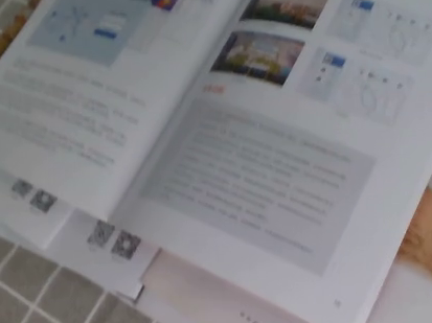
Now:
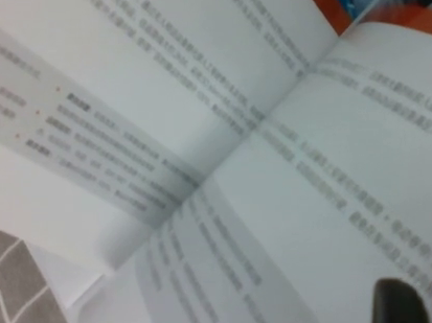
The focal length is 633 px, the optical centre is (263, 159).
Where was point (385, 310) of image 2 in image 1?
on the gripper
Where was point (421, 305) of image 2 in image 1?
on the gripper
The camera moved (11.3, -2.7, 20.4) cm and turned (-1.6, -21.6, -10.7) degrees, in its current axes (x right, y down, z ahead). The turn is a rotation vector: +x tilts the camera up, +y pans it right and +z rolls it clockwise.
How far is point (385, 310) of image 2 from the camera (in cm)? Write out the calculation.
Same point in image 1: it moves with the camera, so can't triangulate
Estimated depth ≈ 10.3 cm
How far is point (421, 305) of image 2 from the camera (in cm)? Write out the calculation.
Same point in image 1: it moves with the camera, so can't triangulate
Estimated depth ≈ 10.5 cm
